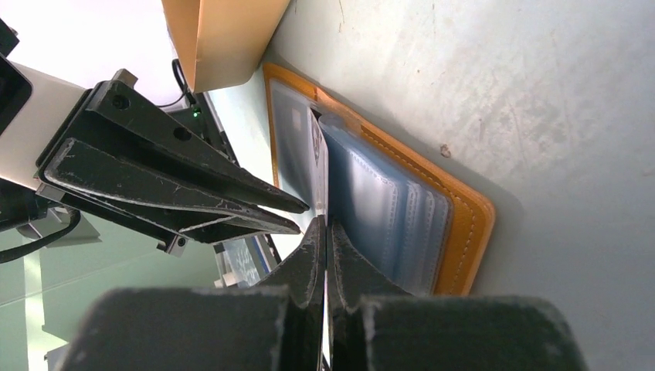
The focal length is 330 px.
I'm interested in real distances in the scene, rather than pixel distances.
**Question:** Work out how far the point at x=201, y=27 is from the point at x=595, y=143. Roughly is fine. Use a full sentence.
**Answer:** The actual distance between the point at x=201, y=27 and the point at x=595, y=143 is close to 15 centimeters.

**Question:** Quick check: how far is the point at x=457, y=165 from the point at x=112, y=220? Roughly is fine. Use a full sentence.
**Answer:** A straight line from the point at x=457, y=165 to the point at x=112, y=220 would be 19 centimeters long.

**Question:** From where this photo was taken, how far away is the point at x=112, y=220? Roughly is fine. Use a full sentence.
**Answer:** The point at x=112, y=220 lies at roughly 19 centimeters from the camera.

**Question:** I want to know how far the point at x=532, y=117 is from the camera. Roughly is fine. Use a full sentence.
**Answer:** Relative to the camera, the point at x=532, y=117 sits at a depth of 7 centimeters.

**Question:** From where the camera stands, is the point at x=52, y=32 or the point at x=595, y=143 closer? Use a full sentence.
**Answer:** Of the point at x=52, y=32 and the point at x=595, y=143, the one in front from the camera's view is the point at x=595, y=143.

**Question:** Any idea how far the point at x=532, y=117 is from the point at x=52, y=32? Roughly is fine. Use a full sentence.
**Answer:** The direct distance between the point at x=532, y=117 and the point at x=52, y=32 works out to 76 centimeters.

